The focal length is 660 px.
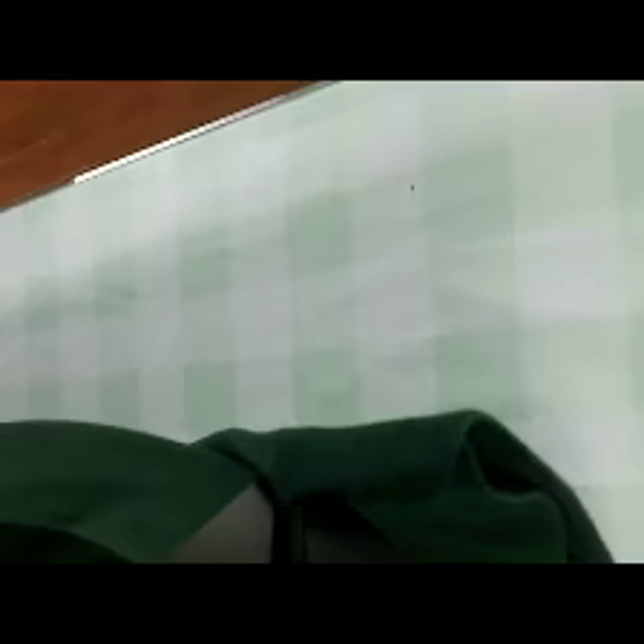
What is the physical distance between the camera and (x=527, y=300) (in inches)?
10.62

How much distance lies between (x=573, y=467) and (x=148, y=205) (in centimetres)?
27.6

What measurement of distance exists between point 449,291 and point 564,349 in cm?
5.4

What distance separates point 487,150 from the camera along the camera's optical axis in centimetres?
28.1

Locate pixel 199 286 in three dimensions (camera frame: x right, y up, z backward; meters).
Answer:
(-0.045, 0.041, -0.374)

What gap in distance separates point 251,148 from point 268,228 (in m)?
0.047

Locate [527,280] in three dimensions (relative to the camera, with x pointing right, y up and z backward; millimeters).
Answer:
(102, 32, -271)

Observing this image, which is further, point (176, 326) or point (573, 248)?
point (176, 326)

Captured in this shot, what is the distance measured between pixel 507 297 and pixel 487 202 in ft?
0.137

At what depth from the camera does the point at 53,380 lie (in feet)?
1.489

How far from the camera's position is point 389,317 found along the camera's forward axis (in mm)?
305

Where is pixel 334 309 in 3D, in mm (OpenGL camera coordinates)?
(27, 24, -323)

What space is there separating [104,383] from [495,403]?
25.0 centimetres

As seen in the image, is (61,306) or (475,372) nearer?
(475,372)

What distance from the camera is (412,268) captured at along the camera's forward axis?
299 mm

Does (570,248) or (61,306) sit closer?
(570,248)

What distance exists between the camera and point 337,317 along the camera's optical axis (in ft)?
1.055

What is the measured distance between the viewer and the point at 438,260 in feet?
0.957

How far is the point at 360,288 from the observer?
12.37 inches

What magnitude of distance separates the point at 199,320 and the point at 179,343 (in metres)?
0.021

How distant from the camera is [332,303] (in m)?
0.324
